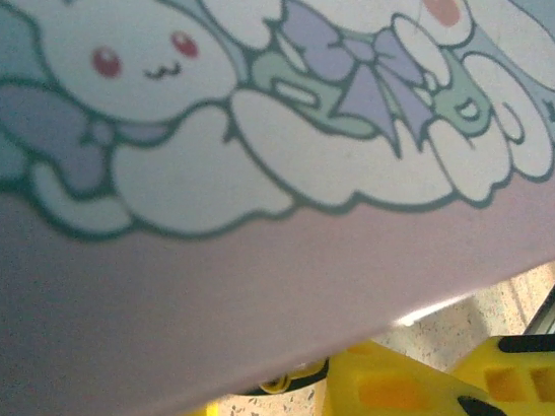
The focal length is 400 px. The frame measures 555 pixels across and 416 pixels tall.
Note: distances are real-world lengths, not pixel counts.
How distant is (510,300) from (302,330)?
0.390 meters

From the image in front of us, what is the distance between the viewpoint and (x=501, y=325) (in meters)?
0.345

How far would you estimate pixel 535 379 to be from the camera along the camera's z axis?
126mm

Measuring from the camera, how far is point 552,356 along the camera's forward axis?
127 millimetres

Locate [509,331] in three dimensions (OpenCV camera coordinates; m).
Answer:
(0.207, 0.110, 0.358)

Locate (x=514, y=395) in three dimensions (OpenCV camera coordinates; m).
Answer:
(0.073, 0.058, 0.124)

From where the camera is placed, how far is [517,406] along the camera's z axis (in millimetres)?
119

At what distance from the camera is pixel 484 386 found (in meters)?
0.127

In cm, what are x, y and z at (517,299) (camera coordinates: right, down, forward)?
(22.8, 8.7, 38.1)

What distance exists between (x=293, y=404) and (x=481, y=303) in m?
0.216

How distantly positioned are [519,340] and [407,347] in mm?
113

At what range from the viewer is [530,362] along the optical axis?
12.7 centimetres

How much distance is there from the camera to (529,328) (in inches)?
15.28

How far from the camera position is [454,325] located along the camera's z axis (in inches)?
11.20

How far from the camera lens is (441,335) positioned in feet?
0.886
